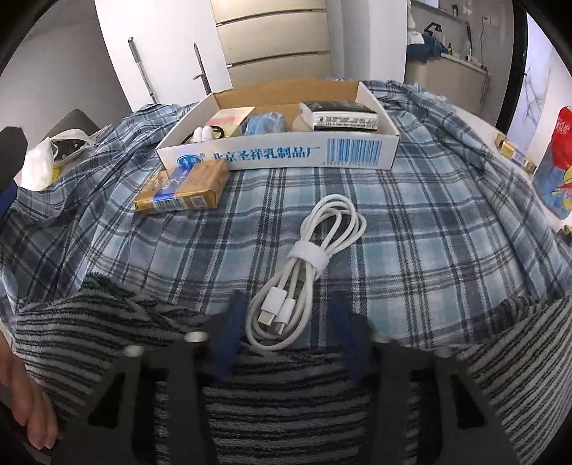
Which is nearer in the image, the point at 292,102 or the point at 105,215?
the point at 105,215

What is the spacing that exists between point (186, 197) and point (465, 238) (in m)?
0.235

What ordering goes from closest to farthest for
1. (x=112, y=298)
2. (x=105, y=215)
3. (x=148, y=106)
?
(x=112, y=298) → (x=105, y=215) → (x=148, y=106)

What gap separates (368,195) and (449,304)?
10.8 centimetres

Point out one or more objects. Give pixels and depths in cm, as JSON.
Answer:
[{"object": "packet", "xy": [182, 188], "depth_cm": 16.8}, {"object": "white strap", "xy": [307, 257], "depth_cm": 12.4}, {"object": "box", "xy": [279, 156], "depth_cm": 19.0}, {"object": "striped towel", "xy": [107, 322], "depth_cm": 9.8}, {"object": "shirt", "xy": [411, 222], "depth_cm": 15.3}]

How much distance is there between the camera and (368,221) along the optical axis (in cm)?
15.7

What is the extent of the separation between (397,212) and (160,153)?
0.232m

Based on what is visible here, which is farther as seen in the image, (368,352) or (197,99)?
(197,99)

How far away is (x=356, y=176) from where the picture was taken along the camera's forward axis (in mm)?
189

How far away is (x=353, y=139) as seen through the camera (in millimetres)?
167

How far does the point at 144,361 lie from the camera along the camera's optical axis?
0.191ft

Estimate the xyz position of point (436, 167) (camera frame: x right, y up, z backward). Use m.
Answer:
(0.165, 0.078, -0.189)

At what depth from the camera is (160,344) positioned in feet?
0.317

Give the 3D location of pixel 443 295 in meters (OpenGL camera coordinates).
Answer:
(0.106, -0.038, -0.116)

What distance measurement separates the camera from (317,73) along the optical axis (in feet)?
2.868

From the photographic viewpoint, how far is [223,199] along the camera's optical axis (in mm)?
191

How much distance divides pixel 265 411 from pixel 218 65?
1.716 meters

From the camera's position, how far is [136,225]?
6.82 inches
